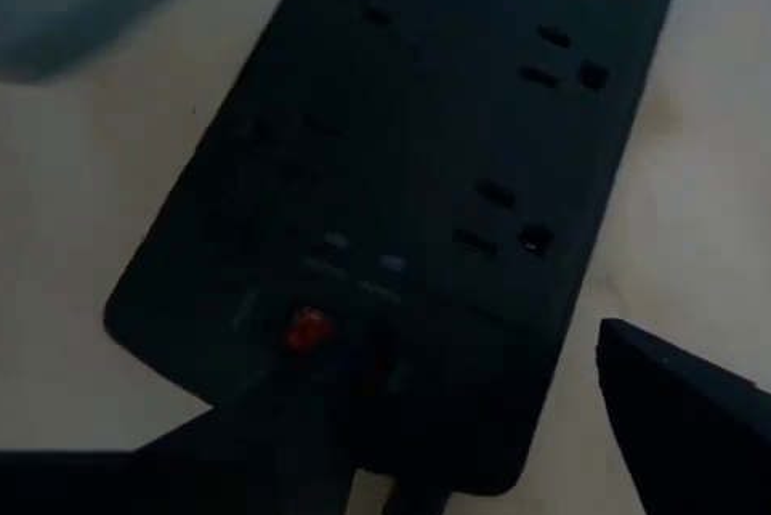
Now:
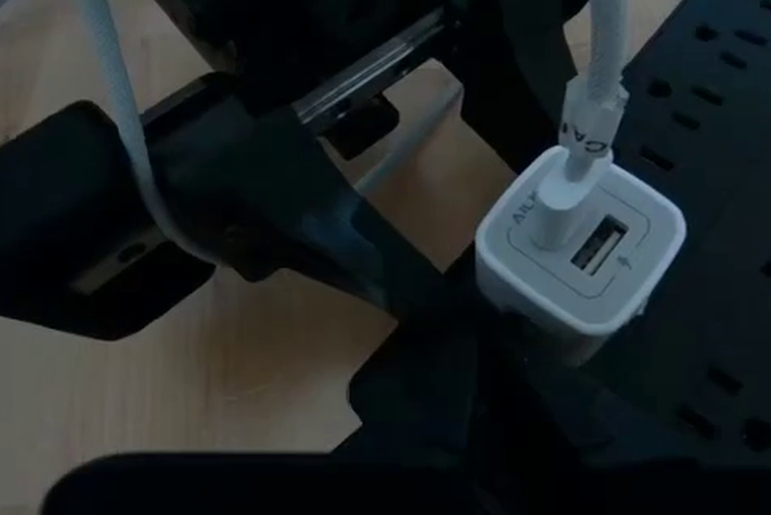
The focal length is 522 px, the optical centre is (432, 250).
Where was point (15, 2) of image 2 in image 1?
out of view
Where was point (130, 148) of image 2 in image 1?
moved
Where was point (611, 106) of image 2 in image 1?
moved
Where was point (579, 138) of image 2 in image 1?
moved
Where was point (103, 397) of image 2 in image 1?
out of view
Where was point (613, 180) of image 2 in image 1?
moved
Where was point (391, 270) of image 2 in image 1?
moved
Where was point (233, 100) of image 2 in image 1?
moved
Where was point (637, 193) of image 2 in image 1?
moved
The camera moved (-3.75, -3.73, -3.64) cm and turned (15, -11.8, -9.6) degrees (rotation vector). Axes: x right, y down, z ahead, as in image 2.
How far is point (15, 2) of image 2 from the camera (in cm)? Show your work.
In image 1: out of view, so can't triangulate
Depth ≈ 22.1 cm
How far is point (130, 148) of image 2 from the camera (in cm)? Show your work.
In image 1: it moved, so can't triangulate
Depth ≈ 9.7 cm
